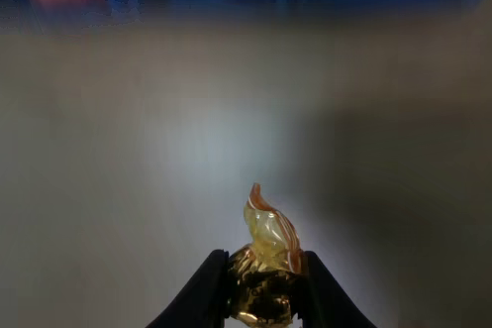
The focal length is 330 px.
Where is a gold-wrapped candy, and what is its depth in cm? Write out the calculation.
Position in the image: (265, 270)
Edge pixels: (237, 251), (304, 268)
Apparent span = sqrt((304 - 237)^2 + (268 - 251)^2) = 69 px
Actual span ≈ 1.9 cm
Depth = focal length * actual span / apparent span = 330 * 1.9 / 69 = 9.1 cm
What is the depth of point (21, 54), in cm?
24.0
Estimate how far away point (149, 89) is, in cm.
22.9
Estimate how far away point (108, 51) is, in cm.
23.2
